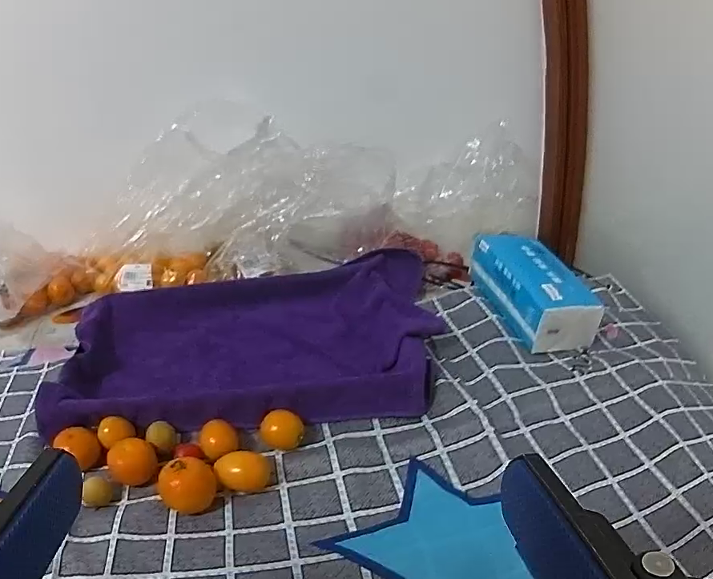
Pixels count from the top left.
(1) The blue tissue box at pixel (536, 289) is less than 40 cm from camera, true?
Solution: no
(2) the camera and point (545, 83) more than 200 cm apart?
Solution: no
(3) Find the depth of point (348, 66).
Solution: 63.8 cm
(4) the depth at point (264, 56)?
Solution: 60.8 cm
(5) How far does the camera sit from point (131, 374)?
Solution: 45.7 cm
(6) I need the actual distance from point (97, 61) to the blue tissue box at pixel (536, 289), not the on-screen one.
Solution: 61.6 cm
